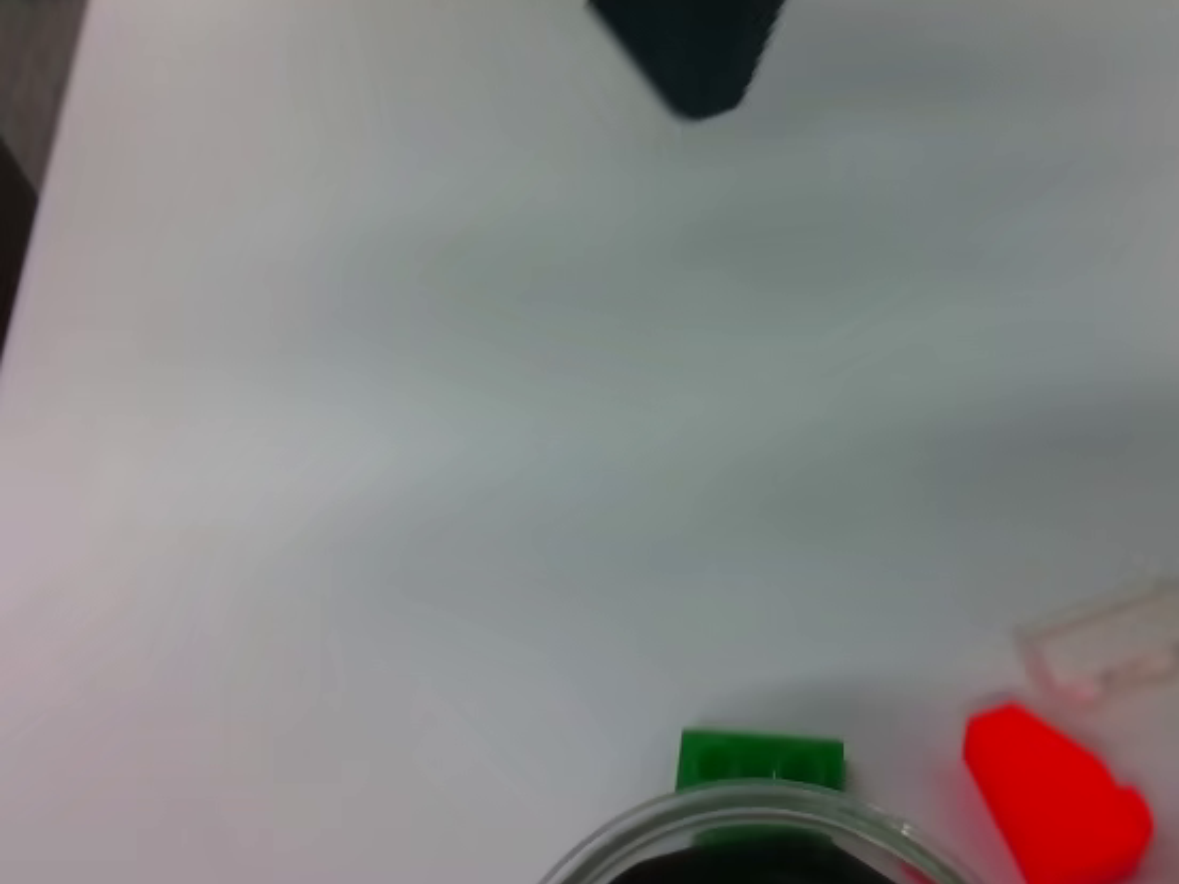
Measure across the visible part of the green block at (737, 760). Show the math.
Real size ≈ 3.1 cm
Edges: (678, 760), (844, 760)
Size in the image = 844 − 678 = 166 px
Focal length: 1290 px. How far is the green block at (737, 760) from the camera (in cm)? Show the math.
Distance from the camera = focal length × real size ÷ size in the image = 1290 × 3.1 ÷ 166 = 24.1 cm
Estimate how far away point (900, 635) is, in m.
0.27
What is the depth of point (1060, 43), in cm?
37.2
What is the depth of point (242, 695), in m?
0.27
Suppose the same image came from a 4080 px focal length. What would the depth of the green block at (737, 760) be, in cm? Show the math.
Distance from the camera = focal length × real size ÷ size in the image = 4080 × 3.1 ÷ 166 = 76.2 cm
